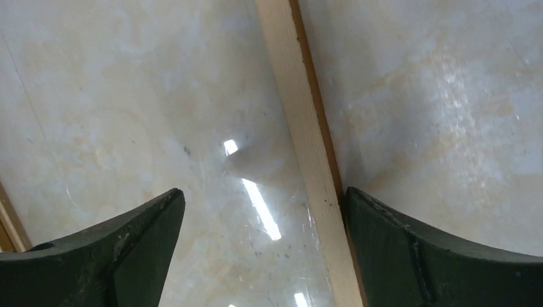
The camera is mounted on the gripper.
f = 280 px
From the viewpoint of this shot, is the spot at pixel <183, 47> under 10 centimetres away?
No
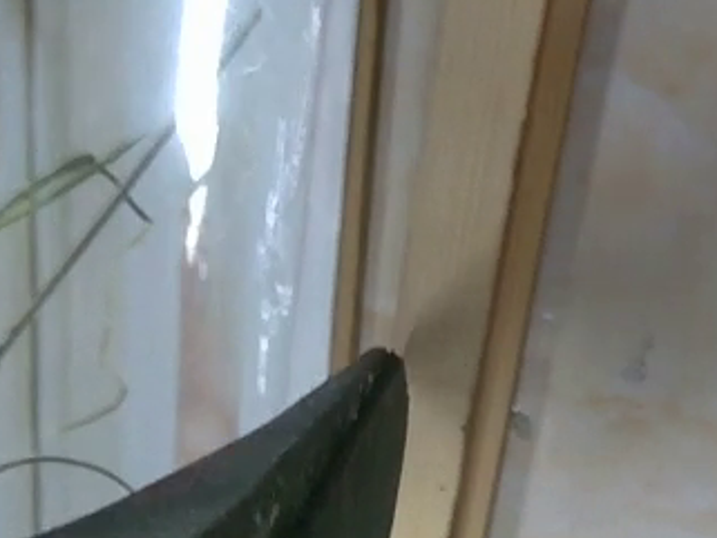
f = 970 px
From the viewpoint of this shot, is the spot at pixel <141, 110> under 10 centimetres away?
No
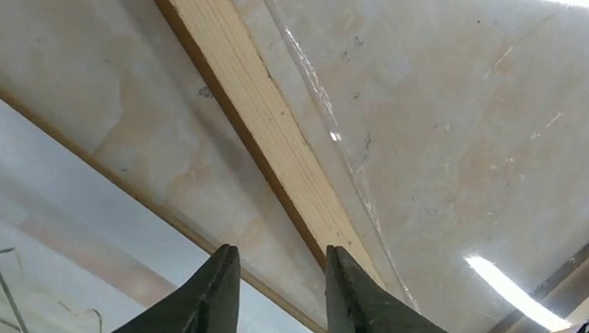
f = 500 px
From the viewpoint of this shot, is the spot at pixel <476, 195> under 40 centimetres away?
Yes
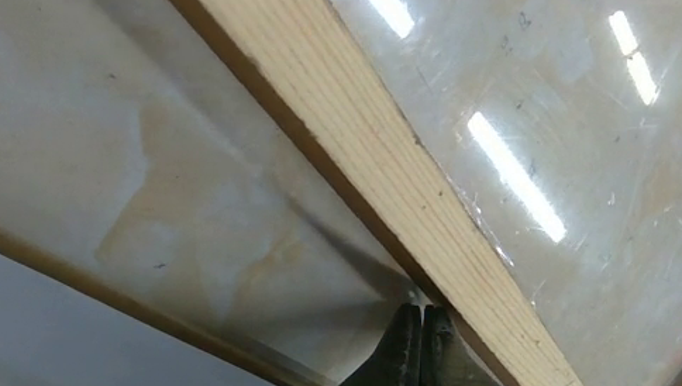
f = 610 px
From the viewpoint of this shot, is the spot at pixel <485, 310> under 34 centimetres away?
Yes
